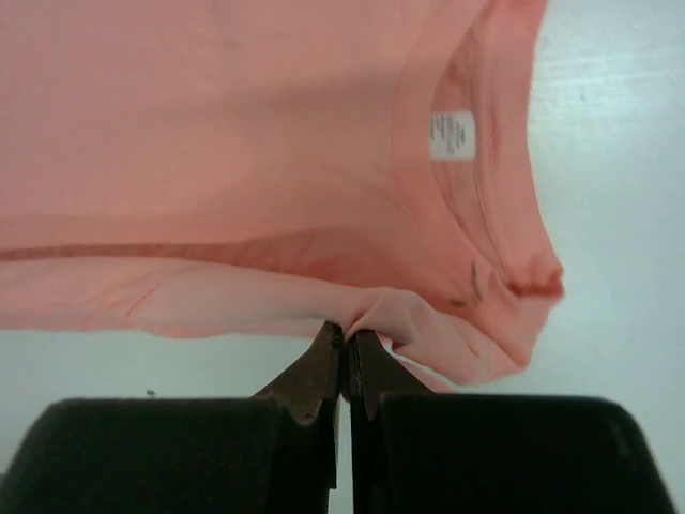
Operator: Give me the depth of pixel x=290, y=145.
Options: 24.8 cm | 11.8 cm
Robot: 24.8 cm
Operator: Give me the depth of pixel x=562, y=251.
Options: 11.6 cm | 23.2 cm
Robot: 23.2 cm
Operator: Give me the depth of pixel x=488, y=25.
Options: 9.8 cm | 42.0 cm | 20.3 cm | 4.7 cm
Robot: 20.3 cm
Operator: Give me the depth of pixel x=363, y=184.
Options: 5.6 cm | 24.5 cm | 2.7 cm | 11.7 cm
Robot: 24.5 cm
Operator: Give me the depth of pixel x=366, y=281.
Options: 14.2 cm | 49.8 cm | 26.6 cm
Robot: 26.6 cm
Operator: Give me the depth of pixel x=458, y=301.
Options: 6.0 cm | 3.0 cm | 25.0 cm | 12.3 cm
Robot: 25.0 cm
